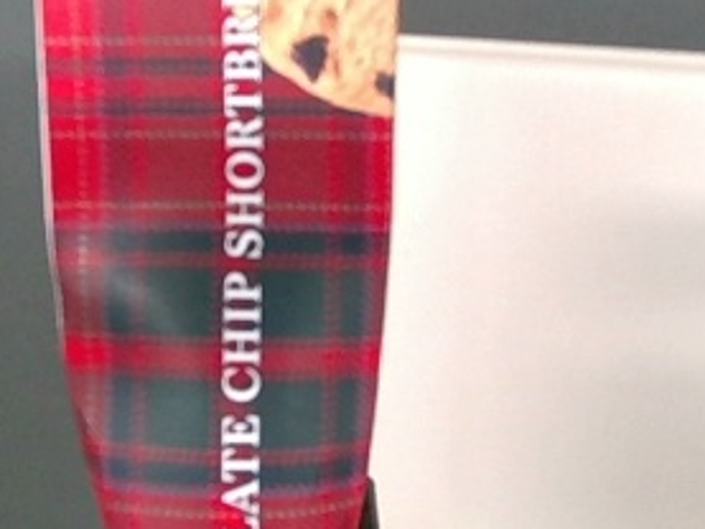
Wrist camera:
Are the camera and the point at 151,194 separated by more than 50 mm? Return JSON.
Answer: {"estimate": true}
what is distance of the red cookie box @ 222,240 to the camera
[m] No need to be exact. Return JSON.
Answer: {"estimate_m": 0.10}
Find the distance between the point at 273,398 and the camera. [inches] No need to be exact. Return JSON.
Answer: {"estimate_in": 4}
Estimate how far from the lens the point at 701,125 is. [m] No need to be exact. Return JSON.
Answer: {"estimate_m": 0.37}
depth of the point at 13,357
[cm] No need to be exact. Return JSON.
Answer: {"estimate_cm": 39}
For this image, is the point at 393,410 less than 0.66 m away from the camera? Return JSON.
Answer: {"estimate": true}
